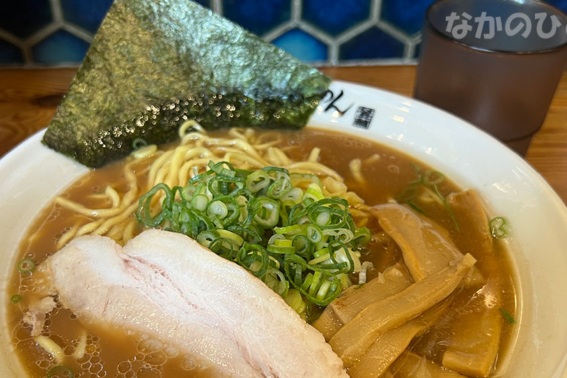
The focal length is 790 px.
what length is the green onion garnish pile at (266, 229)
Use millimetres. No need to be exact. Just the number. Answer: 75
